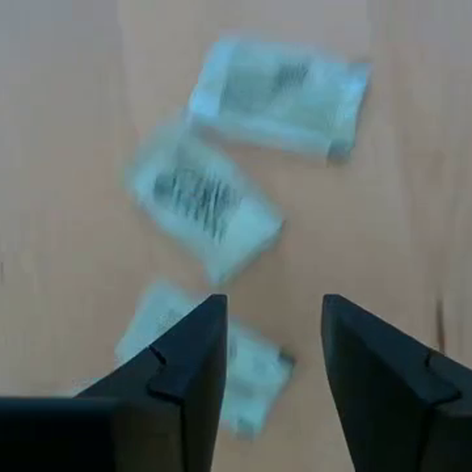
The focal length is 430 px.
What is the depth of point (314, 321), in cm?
15.7
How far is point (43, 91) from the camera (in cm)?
17.4
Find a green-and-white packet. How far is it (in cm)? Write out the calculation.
Location: (278, 93)
Edge pixels: (199, 78), (358, 112)
Size in pixels = sqrt((358 - 199)^2 + (112 - 78)^2) = 163 px
Actual size: about 6.1 cm
Depth = focal length * actual size / size in pixels = 430 * 6.1 / 163 = 16.1 cm
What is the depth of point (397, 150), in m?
0.153
